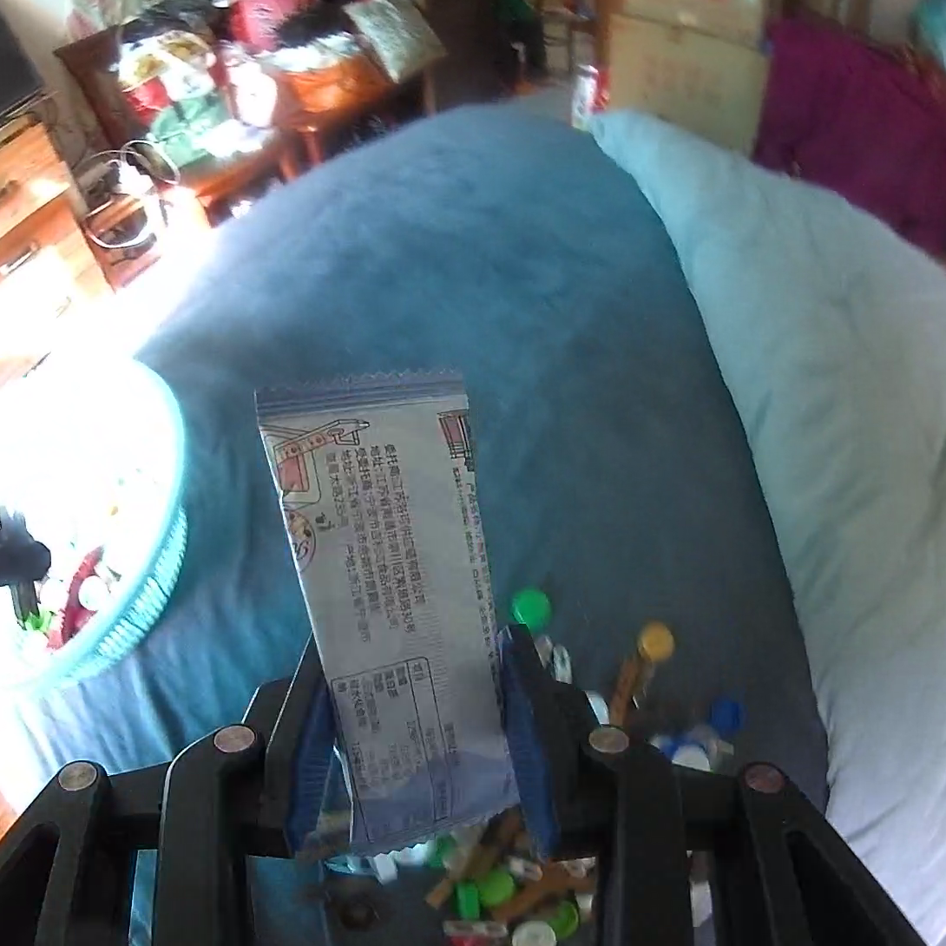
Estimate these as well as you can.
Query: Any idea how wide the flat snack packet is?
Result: 3.6 cm
